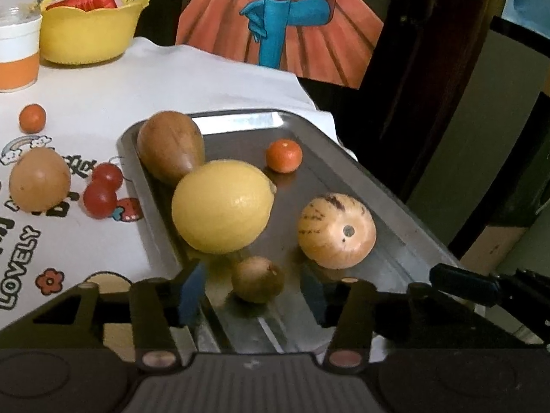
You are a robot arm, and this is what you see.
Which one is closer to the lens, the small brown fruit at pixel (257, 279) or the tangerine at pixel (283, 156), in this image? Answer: small brown fruit
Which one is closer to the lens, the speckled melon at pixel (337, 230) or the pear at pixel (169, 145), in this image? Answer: speckled melon
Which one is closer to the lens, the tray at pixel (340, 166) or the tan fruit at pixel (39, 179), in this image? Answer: tan fruit
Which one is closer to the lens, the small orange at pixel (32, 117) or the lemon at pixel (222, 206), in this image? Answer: lemon
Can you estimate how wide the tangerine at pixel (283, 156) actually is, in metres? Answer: 0.034
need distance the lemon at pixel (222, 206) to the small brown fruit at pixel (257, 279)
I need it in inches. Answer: 1.7
